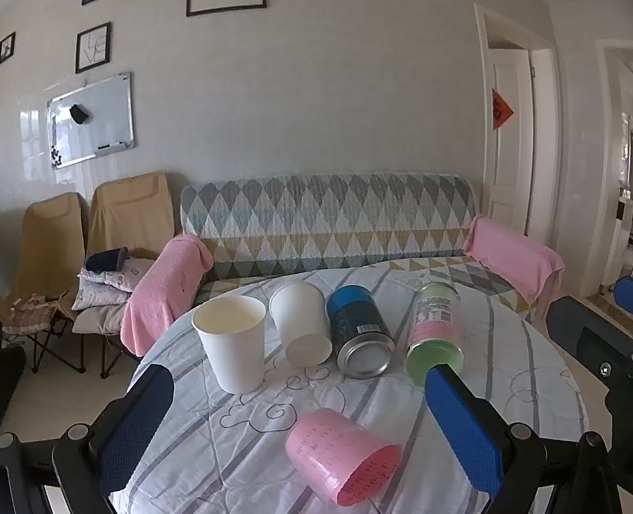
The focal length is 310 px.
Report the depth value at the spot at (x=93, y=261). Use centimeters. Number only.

113

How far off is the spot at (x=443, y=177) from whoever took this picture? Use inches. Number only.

65

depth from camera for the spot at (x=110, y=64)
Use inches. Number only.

44

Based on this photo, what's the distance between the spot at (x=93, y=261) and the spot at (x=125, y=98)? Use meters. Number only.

0.88

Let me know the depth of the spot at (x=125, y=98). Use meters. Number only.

1.23

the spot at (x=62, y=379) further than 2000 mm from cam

No

